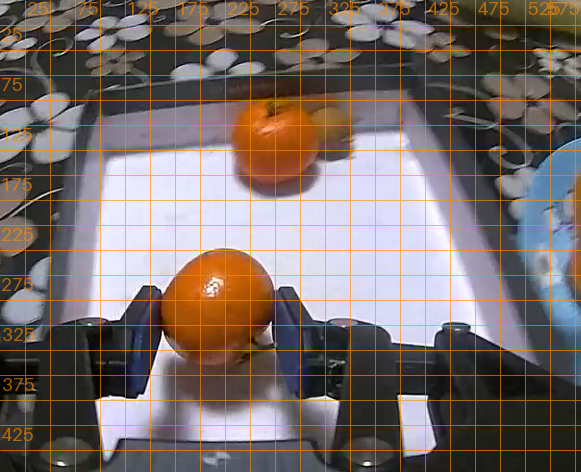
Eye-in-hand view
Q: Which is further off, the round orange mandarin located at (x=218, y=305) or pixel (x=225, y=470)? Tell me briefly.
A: I'd go with the round orange mandarin located at (x=218, y=305).
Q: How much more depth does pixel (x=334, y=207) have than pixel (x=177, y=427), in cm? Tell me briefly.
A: That's about 7 cm.
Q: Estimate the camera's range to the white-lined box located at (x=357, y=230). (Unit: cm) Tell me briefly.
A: The white-lined box located at (x=357, y=230) sits about 24 cm away.
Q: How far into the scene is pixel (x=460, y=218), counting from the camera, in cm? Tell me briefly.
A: The camera is 23 cm from pixel (x=460, y=218).
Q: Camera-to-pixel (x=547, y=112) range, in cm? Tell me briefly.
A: I'd estimate 32 cm.
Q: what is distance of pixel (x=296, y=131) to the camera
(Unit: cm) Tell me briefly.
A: 24 cm or so.
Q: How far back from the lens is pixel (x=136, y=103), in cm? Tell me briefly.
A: About 25 cm from the camera.
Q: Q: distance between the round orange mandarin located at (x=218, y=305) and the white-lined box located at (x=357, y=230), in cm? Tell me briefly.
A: roughly 11 cm
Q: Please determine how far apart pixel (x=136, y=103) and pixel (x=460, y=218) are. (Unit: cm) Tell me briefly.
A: Looks like 17 cm.
